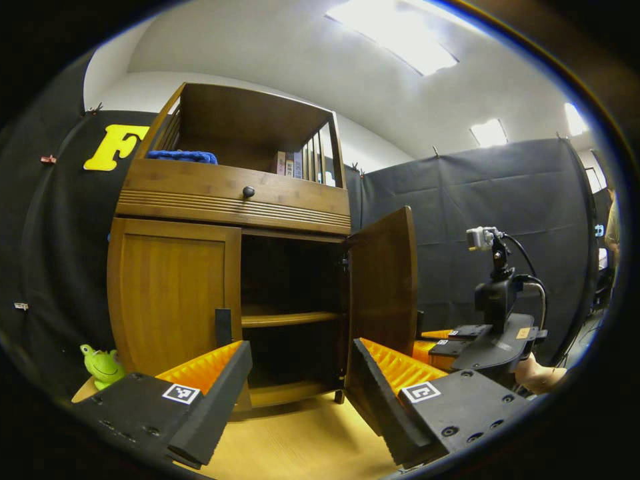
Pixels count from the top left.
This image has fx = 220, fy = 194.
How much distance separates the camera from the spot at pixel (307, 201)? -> approximately 525 millimetres
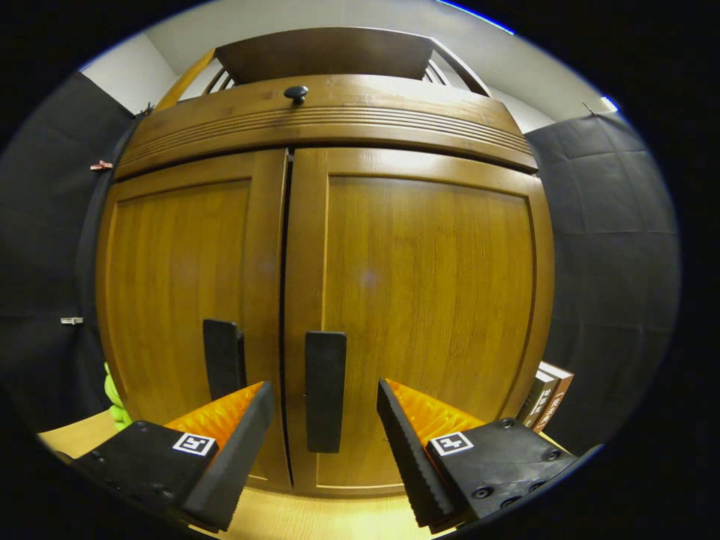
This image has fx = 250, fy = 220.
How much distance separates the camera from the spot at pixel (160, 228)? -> approximately 186 millimetres
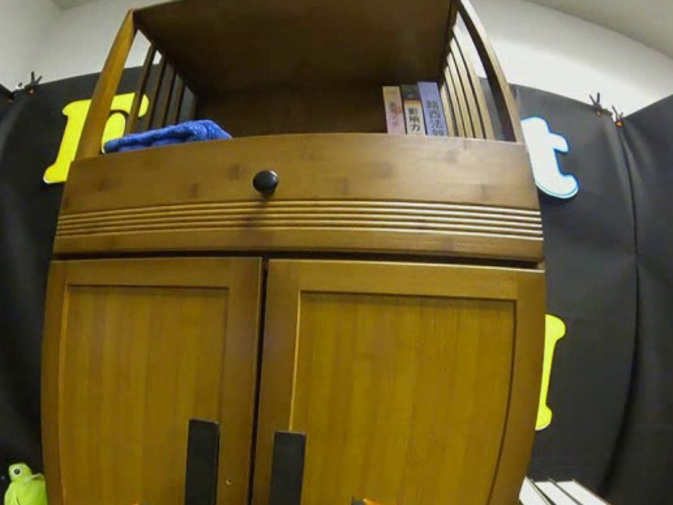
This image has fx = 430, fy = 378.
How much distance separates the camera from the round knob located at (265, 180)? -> approximately 418 millimetres
